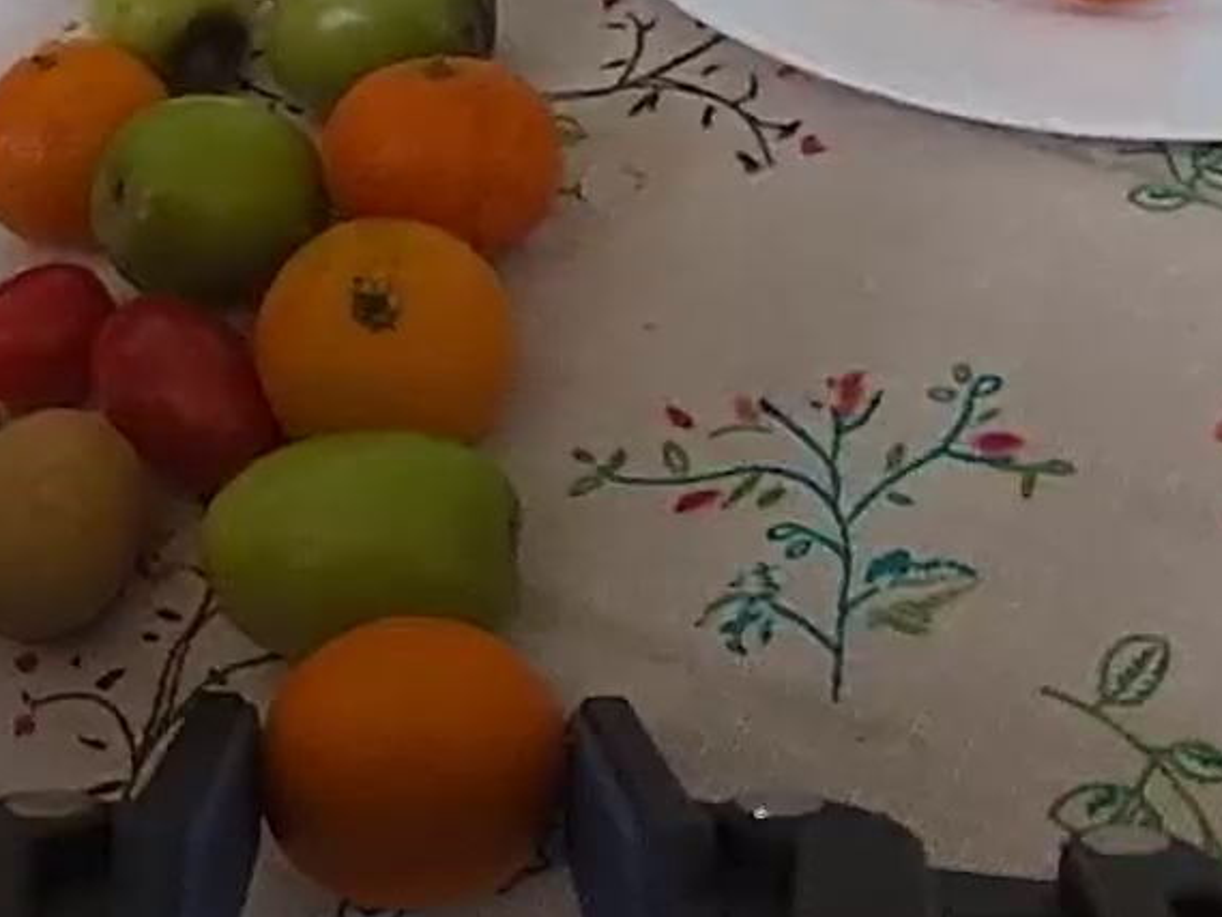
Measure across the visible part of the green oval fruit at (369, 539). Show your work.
Real size ≈ 3.6 cm
Endpoints: (202, 561), (517, 520)
Apparent size = sqrt((517 - 202)^2 + (561 - 520)^2) = 318 px
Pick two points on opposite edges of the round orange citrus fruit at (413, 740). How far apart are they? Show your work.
Real size ≈ 2.6 cm
Endpoints: (413, 619), (413, 907)
Apparent size = 907 - 619 = 288 px
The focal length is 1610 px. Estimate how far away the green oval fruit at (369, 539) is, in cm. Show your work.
Distance from the camera = focal length * real size / apparent size = 1610 * 3.6 / 318 = 18.2 cm
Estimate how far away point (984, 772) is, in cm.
15.8
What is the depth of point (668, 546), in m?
0.186
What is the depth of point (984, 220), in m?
0.201
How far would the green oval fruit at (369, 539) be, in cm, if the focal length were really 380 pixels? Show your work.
Distance from the camera = focal length * real size / apparent size = 380 * 3.6 / 318 = 4.3 cm
